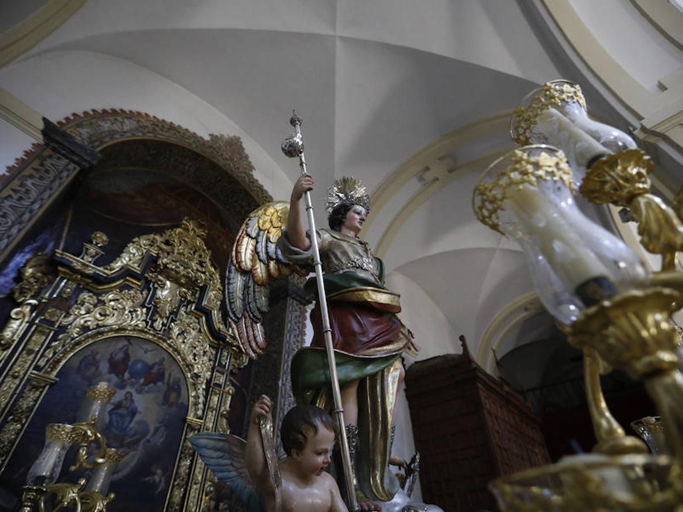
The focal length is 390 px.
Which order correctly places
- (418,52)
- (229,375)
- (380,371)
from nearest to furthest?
(380,371), (229,375), (418,52)

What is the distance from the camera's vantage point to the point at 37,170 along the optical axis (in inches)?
101

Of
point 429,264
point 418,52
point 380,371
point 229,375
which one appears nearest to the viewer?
point 380,371

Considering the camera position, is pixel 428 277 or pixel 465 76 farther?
pixel 428 277

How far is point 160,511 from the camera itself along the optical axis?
257 centimetres

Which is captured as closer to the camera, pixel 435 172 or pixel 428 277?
pixel 435 172

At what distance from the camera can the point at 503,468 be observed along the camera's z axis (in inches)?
167

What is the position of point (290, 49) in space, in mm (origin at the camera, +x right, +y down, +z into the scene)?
(-548, -2199, 4140)

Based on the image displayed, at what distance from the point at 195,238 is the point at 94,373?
58.5 inches

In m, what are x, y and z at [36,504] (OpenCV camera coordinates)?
(-1.66, 1.35, 2.05)

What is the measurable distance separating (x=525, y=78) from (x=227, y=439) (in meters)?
3.84

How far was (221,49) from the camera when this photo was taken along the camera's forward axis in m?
4.03

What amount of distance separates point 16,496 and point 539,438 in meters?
7.04

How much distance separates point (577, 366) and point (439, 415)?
7.70 m

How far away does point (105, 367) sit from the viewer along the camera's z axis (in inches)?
107

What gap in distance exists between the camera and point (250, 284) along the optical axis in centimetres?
164

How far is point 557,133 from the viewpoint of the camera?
1030 mm

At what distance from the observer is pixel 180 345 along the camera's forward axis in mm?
3209

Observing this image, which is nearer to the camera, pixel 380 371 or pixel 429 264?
pixel 380 371

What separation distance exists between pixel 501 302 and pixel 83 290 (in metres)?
6.63

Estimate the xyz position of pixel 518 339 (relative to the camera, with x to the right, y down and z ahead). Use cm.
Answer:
(372, 177, 834)

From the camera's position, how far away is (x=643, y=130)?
101 inches

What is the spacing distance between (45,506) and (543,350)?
34.9 ft
